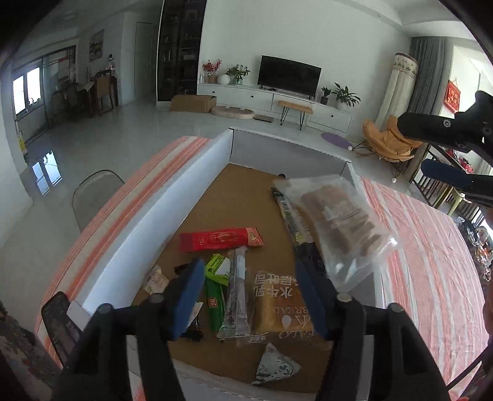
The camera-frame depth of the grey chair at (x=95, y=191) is 53 cm.
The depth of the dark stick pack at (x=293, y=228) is 34 cm.
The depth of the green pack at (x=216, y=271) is 25 cm.
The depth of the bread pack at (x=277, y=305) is 20 cm.
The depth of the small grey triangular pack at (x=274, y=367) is 17 cm.
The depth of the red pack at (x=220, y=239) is 28 cm.
